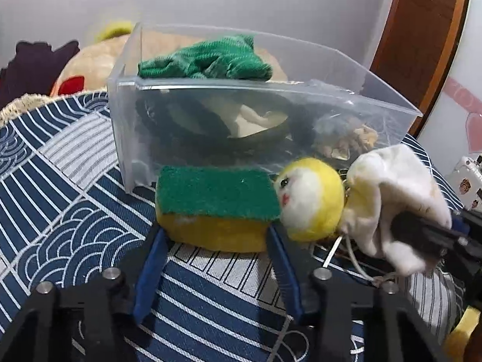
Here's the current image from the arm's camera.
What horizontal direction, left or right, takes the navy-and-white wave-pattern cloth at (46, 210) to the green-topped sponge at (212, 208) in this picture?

Right.

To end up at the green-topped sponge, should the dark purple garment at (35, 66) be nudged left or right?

Right.

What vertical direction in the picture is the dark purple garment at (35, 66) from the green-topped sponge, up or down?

Up.

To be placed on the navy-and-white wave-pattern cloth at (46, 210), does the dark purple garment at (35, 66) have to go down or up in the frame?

Down.

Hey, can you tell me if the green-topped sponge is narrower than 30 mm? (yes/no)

No.

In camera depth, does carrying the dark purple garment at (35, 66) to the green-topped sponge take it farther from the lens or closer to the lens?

Closer.

